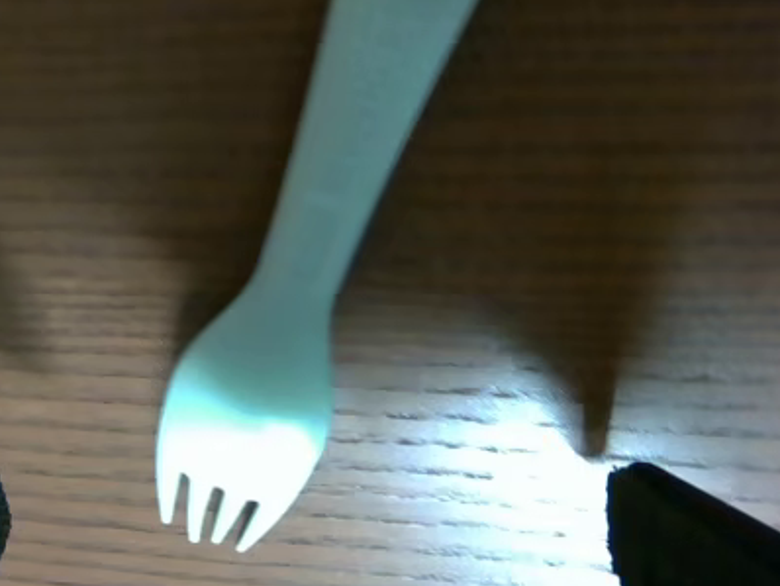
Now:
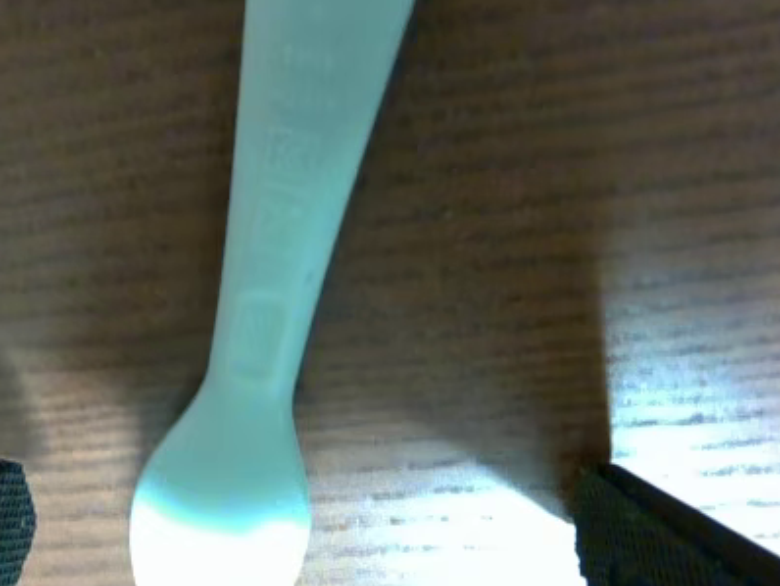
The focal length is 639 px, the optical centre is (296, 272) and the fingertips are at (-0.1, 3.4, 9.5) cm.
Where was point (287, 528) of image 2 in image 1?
[304, 435]
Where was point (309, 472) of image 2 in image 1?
[336, 384]
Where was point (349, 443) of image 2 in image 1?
[379, 359]
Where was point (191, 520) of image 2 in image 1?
[218, 415]
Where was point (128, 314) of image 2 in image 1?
[186, 209]
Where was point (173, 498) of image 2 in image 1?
[203, 393]
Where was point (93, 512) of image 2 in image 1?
[124, 398]
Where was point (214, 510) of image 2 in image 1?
[242, 408]
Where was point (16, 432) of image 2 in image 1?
[63, 312]
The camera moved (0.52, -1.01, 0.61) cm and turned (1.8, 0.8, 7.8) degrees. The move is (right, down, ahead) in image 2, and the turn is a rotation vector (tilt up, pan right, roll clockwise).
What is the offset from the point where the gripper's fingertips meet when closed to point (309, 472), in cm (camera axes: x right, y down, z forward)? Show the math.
Same point in image 1: (336, 384)
Lens distortion: small
With the camera's turn undone = (336, 384) rotated by (-1.8, -0.8, -7.8) degrees = (344, 399)
Parallax in y = 399 - 472 = -73 px
Pixels from centre = 399 - 272 = 127 px
Depth = (focal length * move down - pixels from centre * move ahead) / parallax = (639 * (-1.01) - 127 * 0.61) / (-73) = (-645.39 - 77.47) / (-73) = -722.86 / (-73) = 9.9 cm
Right of the camera = (x - centre x) * depth / focal length = (309 - 296) * 9.9 / 639 = 0.2 cm
Down from the camera = (y - centre y) * depth / focal length = (472 - 272) * 9.9 / 639 = 3.1 cm
From the fingertips = (right, down, depth) - fingertips = (0.2, 3.1, 9.9) - (-0.1, 3.4, 9.5) = (0.3, -0.3, 0.4) cm
Would the fingertips close on that exact spot? yes
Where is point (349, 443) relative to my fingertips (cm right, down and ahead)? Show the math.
Same point in image 1: (379, 359)
Lens distortion: small
With the camera's turn undone = (379, 359) rotated by (-1.8, -0.8, -7.8) degrees = (383, 368)
Parallax in y = 368 - 443 = -75 px
Pixels from centre = 368 - 272 = 96 px
Depth = (focal length * move down - pixels from centre * move ahead) / parallax = (639 * (-1.01) - 96 * 0.61) / (-75) = (-645.39 - 58.56) / (-75) = -703.95 / (-75) = 9.4 cm
Right of the camera = (x - centre x) * depth / focal length = (349 - 296) * 9.4 / 639 = 0.8 cm
Down from the camera = (y - centre y) * depth / focal length = (443 - 272) * 9.4 / 639 = 2.5 cm
From the fingertips = (right, down, depth) - fingertips = (0.8, 2.5, 9.4) - (-0.1, 3.4, 9.5) = (0.9, -0.9, -0.1) cm
Would the fingertips close on that exact spot? yes
